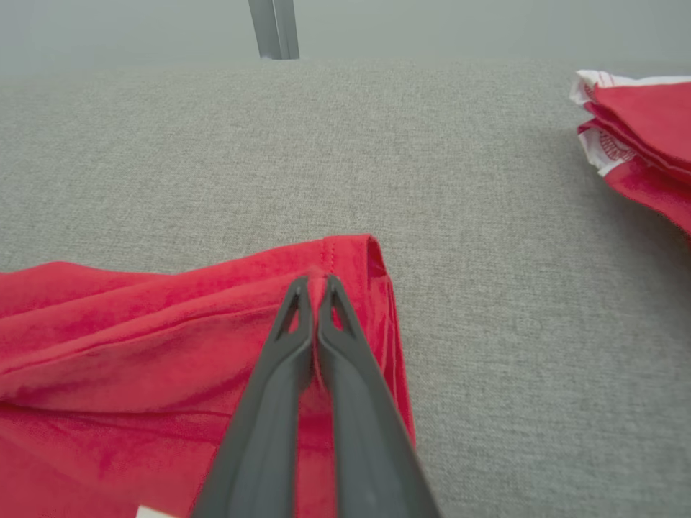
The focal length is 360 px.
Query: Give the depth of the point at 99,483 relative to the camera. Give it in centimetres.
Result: 12 cm.
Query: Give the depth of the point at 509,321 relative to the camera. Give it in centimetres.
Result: 16 cm.
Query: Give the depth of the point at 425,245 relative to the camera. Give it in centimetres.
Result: 18 cm.
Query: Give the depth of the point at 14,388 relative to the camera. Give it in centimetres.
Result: 12 cm.
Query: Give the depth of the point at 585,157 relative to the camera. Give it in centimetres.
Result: 22 cm.
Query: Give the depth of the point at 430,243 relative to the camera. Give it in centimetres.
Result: 18 cm.
